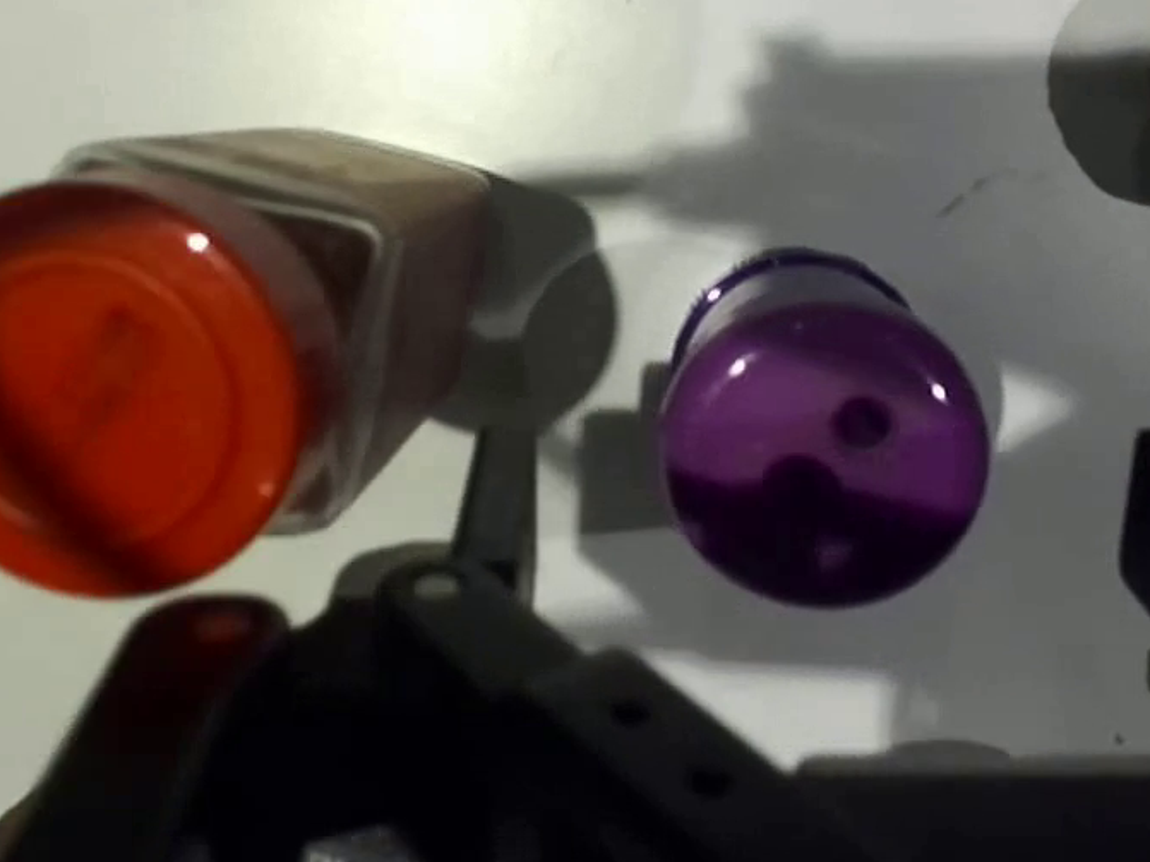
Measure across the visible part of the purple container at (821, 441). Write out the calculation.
Physical size ≈ 4.4 cm
Opposite edges: (697, 551), (927, 328)
Size in pixels = sqrt((927 - 697)^2 + (551 - 328)^2) = 320 px
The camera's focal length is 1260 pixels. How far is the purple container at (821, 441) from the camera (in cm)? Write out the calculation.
Depth = focal length * physical size / size in pixels = 1260 * 4.4 / 320 = 17.3 cm
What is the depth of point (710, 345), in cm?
17.3
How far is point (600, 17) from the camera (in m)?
0.22
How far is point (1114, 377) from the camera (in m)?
0.23
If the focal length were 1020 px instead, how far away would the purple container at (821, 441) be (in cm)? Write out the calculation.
Depth = focal length * physical size / size in pixels = 1020 * 4.4 / 320 = 14.0 cm
